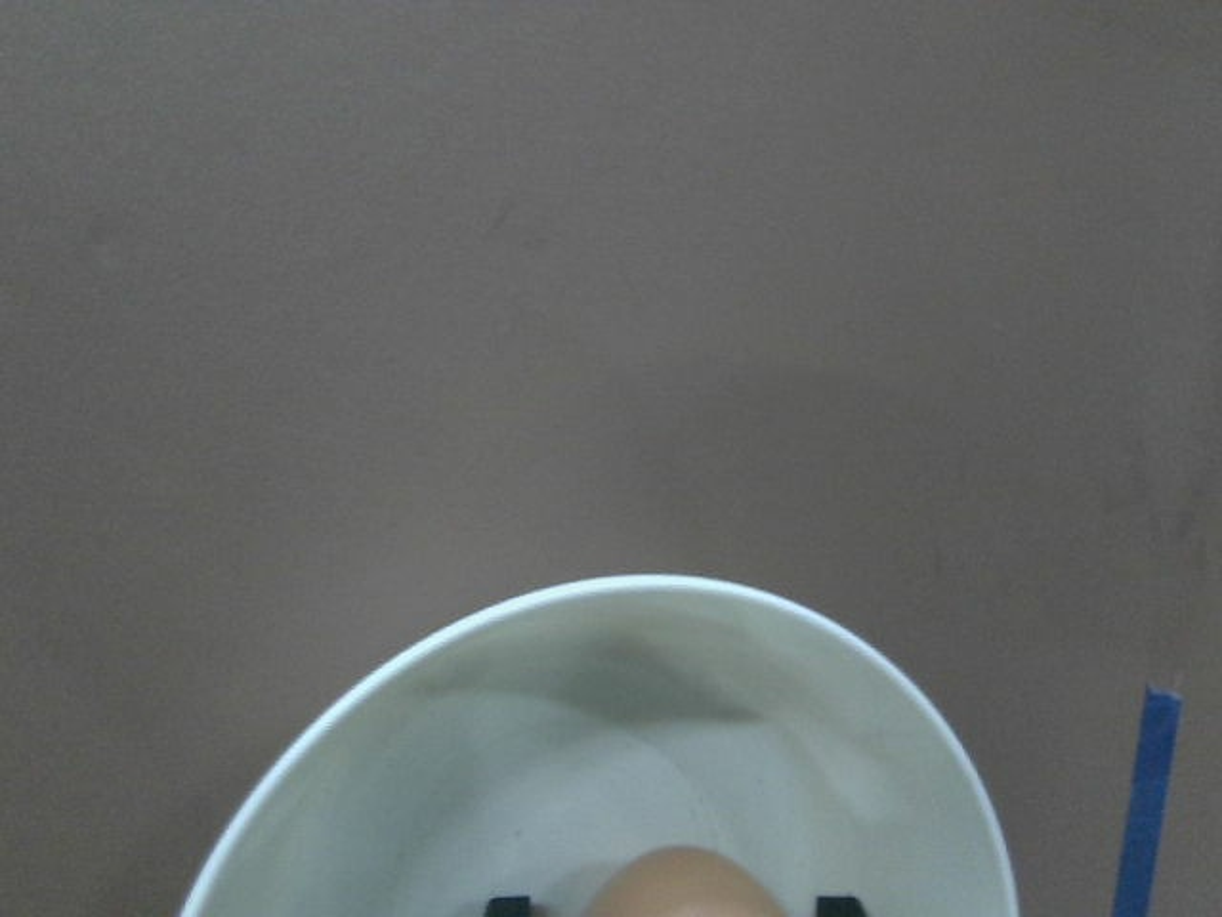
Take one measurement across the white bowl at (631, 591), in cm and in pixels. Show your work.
Real size ≈ 9.6 cm
Opposite edges: (291, 746), (961, 746)
Apparent size = 961 - 291 = 670 px
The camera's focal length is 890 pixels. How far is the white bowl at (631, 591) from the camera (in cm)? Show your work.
Depth = focal length × real size / apparent size = 890 × 9.6 / 670 = 12.8 cm
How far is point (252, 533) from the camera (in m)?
0.148
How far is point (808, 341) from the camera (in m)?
0.180
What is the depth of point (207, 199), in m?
0.148
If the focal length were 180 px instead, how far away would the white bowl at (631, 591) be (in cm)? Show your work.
Depth = focal length × real size / apparent size = 180 × 9.6 / 670 = 2.6 cm
